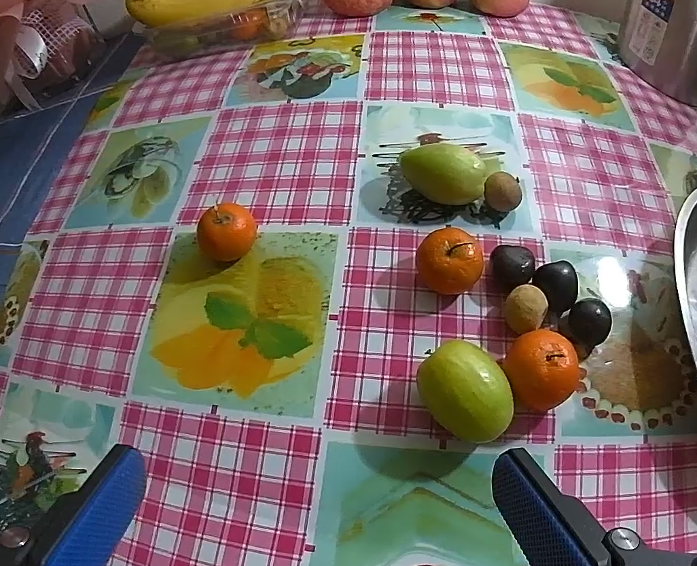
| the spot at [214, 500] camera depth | 18.7 centimeters |
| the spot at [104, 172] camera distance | 31.9 centimeters |
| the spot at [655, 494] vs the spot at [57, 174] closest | the spot at [655, 494] |
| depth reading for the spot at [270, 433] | 20.4 centimeters |
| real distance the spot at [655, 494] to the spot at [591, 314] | 11.2 centimeters |
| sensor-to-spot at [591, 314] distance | 20.1 centimeters |
